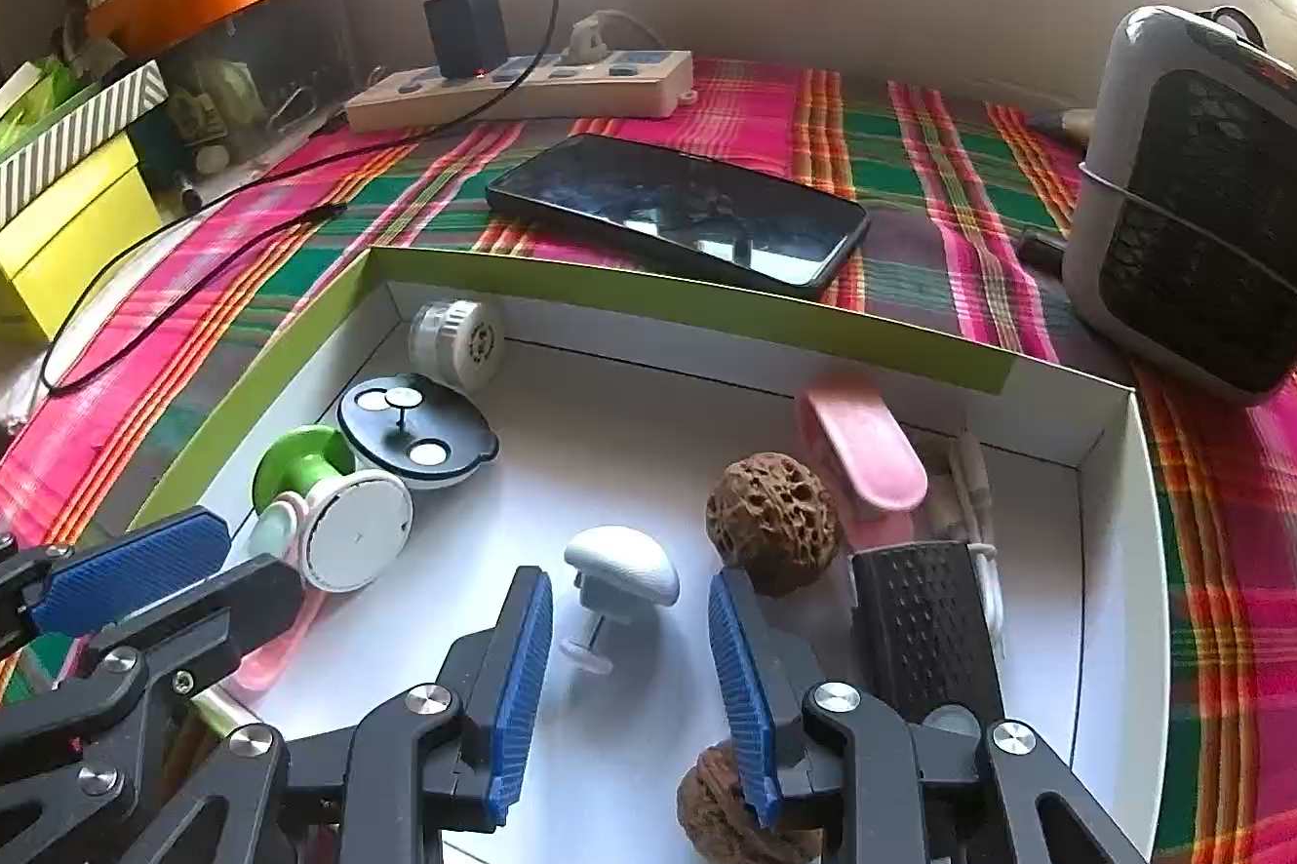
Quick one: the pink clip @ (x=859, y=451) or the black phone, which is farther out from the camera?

The more distant is the black phone.

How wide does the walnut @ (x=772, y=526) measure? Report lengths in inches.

1.1 inches

